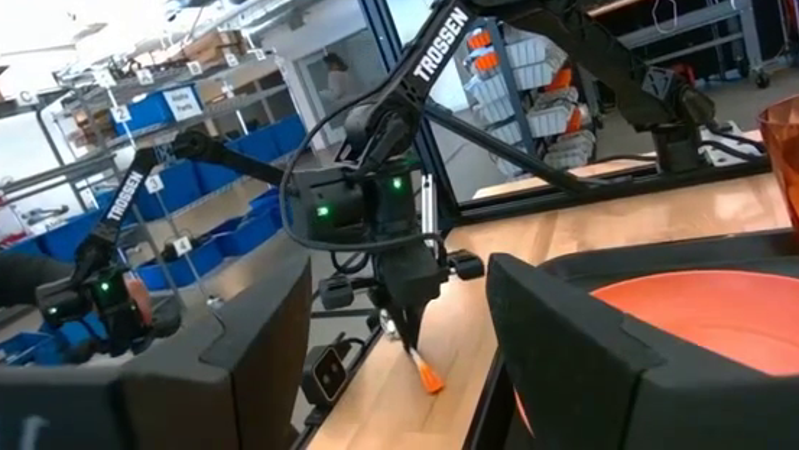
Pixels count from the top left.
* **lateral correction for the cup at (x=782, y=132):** right
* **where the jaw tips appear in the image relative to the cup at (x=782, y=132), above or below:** below
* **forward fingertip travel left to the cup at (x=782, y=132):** 24 centimeters
